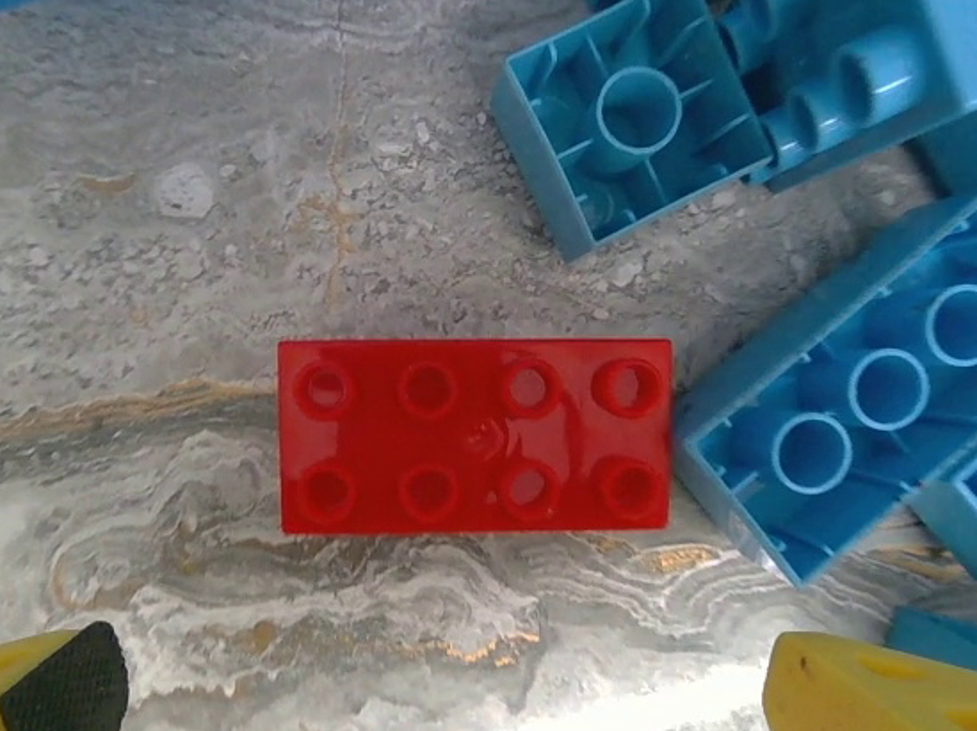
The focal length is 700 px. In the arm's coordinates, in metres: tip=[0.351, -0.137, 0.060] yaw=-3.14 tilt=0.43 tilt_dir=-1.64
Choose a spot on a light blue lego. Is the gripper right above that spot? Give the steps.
Light blue lego: pixel (623, 116)
Spot straight below the gripper: (431, 589)
Offset right in the picture: about 0.032 m
Offset up in the picture: about 0.084 m
Picture right, in the arm's axes = (cos(yaw), sin(yaw)) = (cos(-3.14), sin(-3.14)) = (-1.000, -0.002)
Picture up, in the arm's axes = (-sin(yaw), cos(yaw)) = (0.002, -1.000)
Move = offset right * picture right + offset up * picture up = 0.032 * (-1.000, -0.002) + 0.084 * (0.002, -1.000) = (-0.032, -0.084) m
Goal = tip + move = (0.351, -0.137) + (-0.032, -0.084) = (0.319, -0.221) m
Distance to move = sqrt((-0.032)^2 + (-0.084)^2) = 0.090 m
Lined up (within 0.02 m)? 0.090 >= 0.02, so no
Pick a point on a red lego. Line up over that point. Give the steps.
Red lego: pixel (410, 436)
Spot straight below the gripper: (431, 589)
Offset right in the picture: about -0.003 m
Offset up in the picture: about 0.031 m
Picture right, in the arm's axes = (cos(yaw), sin(yaw)) = (cos(-3.14), sin(-3.14)) = (-1.000, -0.002)
Picture up, in the arm's axes = (-sin(yaw), cos(yaw)) = (0.002, -1.000)
Move = offset right * picture right + offset up * picture up = -0.003 * (-1.000, -0.002) + 0.031 * (0.002, -1.000) = (0.003, -0.031) m
Goal = tip + move = (0.351, -0.137) + (0.003, -0.031) = (0.354, -0.168) m
Distance to move = sqrt(0.003^2 + (-0.031)^2) = 0.031 m
Already lined up (within 0.02 m)? 0.031 >= 0.02, so no
